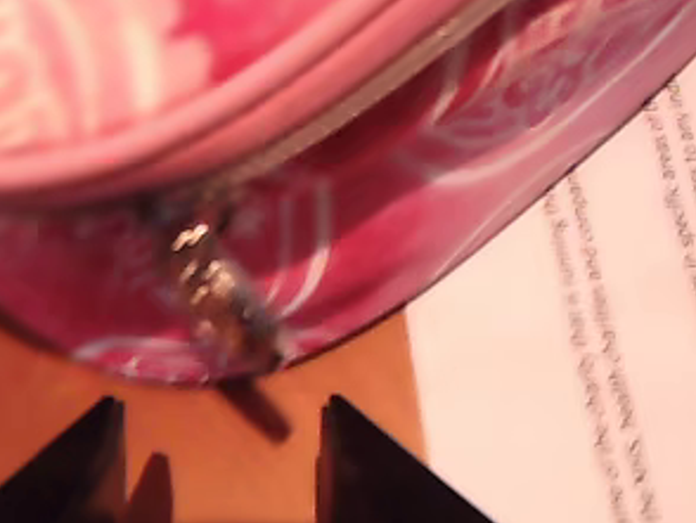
<question>From the camera's point of view, is point (136, 356) or point (136, 183) farther away?
[a] point (136, 183)
[b] point (136, 356)</question>
<answer>[b] point (136, 356)</answer>
<question>Which is at less depth: point (20, 159) or point (145, 351)?
[a] point (145, 351)
[b] point (20, 159)</question>
<answer>[b] point (20, 159)</answer>
<question>Check whether the distance from the camera to point (673, 124) is below 9 centimeters.
[a] No
[b] Yes</question>
<answer>[a] No</answer>
<question>If I'm looking through this camera, how far away is point (50, 457)?
[a] 35 centimeters
[b] 63 centimeters
[c] 20 centimeters
[d] 11 centimeters</question>
<answer>[d] 11 centimeters</answer>
<question>the camera and point (136, 396) less than 10 centimeters apart?
[a] No
[b] Yes</question>
<answer>[a] No</answer>
<question>Measure point (50, 457) to point (136, 183), straight line.
[a] 3 centimeters
[b] 7 centimeters</question>
<answer>[a] 3 centimeters</answer>
